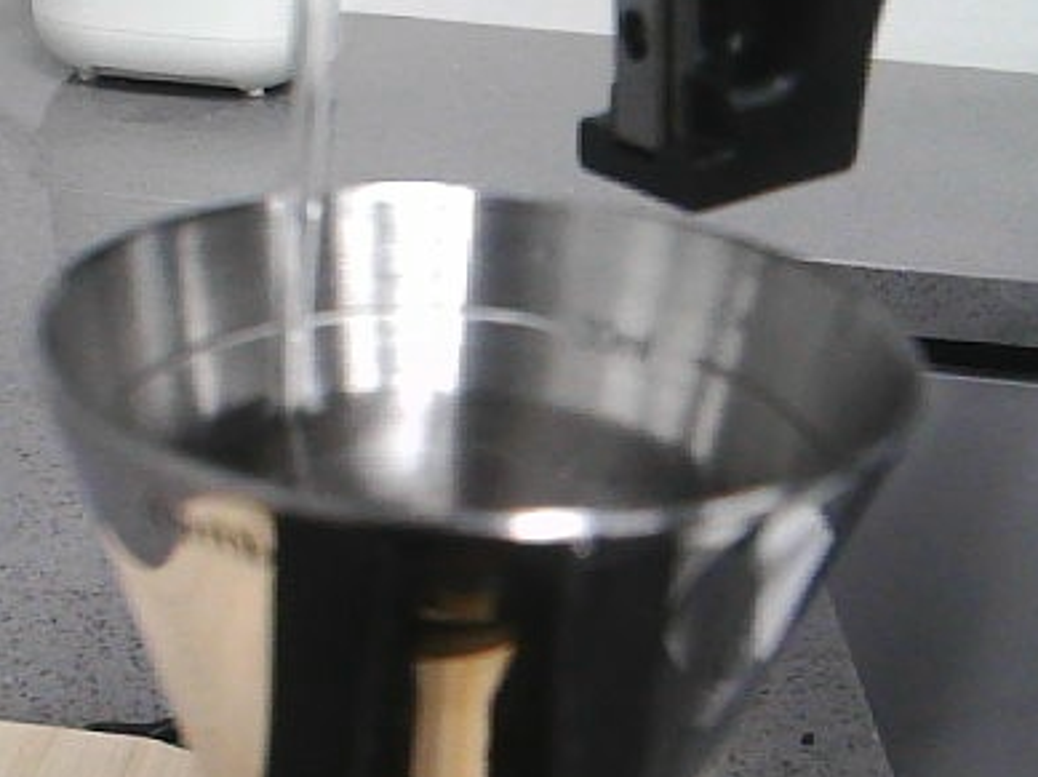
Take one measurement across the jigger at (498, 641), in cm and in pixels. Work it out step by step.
True size ≈ 3.7 cm
Endpoints: (187, 744), (844, 529)
Size in the image = √((844 − 187)² + (744 − 529)²) = 691 px
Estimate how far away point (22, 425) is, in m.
0.501
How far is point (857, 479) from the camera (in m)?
0.064
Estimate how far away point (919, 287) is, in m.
0.740
